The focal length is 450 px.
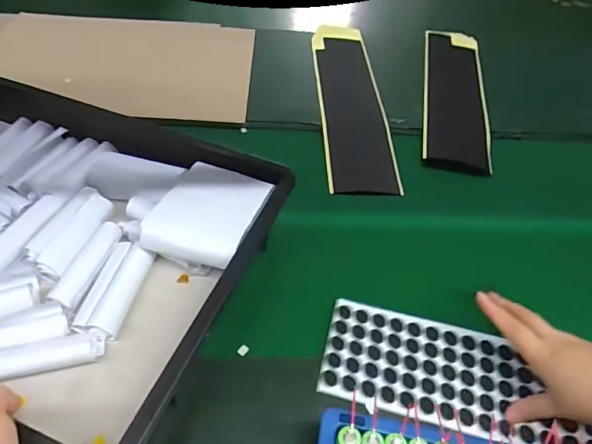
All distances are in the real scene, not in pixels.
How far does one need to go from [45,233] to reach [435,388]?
468 mm

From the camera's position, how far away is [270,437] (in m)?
0.463

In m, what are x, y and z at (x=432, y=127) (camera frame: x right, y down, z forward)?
(0.233, -0.161, 0.759)

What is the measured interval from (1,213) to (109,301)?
0.191m

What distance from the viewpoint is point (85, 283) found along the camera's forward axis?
489 mm

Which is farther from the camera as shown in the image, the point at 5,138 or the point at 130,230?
the point at 5,138

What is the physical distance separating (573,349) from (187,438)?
0.376 meters

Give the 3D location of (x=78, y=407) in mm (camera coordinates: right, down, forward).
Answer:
(-203, 173, 415)

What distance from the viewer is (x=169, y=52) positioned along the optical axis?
3.198ft

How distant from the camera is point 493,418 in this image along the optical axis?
0.451 meters

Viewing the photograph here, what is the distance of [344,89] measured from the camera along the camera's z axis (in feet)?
2.690

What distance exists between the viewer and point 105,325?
1.500ft

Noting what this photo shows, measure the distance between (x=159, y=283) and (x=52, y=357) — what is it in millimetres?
127

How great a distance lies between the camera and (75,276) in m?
0.492

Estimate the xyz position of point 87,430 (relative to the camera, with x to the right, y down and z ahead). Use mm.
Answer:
(-189, 189, 405)

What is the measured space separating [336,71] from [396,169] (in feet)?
0.919

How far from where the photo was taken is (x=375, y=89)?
826 mm

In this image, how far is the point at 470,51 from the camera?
0.971 metres

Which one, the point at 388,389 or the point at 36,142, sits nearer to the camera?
the point at 388,389

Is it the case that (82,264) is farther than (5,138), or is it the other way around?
(5,138)

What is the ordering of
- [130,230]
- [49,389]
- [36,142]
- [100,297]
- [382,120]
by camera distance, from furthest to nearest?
[382,120] > [36,142] > [130,230] > [100,297] > [49,389]

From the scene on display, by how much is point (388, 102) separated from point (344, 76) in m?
0.110

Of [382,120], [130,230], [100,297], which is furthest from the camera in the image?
[382,120]
